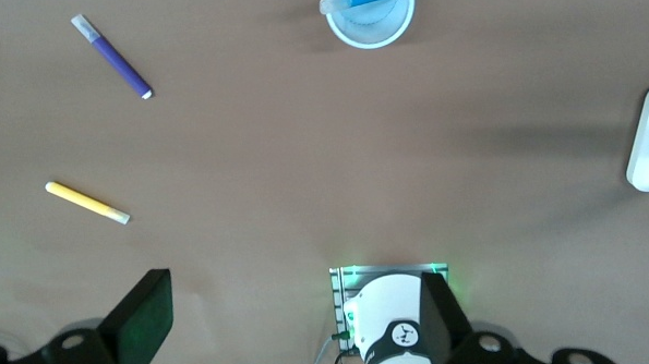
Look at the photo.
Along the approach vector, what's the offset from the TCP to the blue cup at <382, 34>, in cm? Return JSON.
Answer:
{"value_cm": 32.7}
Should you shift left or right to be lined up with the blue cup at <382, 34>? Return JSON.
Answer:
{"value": "right"}
